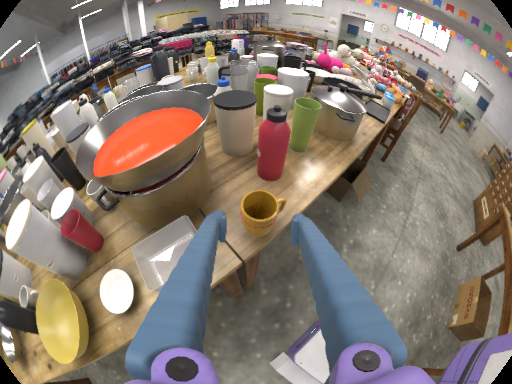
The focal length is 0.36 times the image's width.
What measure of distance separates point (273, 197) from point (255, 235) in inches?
3.75

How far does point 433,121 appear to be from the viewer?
3.231 metres

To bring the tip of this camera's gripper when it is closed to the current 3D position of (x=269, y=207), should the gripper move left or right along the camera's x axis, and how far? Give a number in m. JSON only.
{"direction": "right", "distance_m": 0.026}

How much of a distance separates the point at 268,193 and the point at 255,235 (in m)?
0.098

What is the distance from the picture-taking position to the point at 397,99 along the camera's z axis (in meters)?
1.053

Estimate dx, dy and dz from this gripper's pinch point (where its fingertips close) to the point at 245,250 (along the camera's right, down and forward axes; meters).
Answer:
(-0.028, 0.072, 0.096)

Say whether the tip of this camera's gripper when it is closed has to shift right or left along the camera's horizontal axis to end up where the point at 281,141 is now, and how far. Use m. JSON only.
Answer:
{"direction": "right", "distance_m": 0.054}

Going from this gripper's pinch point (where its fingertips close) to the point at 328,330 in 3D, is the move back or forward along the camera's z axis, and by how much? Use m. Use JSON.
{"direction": "back", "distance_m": 0.227}

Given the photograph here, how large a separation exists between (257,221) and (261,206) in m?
0.091

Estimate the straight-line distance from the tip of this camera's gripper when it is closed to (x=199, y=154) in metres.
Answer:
0.192

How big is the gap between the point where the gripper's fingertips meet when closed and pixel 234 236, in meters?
0.135

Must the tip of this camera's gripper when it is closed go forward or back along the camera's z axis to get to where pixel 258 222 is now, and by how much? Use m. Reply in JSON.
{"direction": "forward", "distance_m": 0.042}

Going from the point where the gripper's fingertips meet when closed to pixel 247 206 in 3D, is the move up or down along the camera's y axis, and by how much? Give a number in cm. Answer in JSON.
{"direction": "up", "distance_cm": 2.6}

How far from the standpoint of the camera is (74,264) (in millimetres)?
277

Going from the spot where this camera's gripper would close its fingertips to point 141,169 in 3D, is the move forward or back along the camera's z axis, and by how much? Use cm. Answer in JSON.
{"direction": "back", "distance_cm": 6.3}

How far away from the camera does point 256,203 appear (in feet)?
1.362

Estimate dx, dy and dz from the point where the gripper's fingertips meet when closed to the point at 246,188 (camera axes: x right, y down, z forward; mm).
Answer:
(-30, -67, 201)

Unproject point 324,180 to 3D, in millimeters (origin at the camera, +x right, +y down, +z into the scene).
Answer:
(207, -35, 527)

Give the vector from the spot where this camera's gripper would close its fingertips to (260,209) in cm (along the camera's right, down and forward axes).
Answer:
(0.6, -1.6, 13.5)

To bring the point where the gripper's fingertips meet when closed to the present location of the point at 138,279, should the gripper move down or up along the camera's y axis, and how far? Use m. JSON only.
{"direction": "down", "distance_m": 0.144}
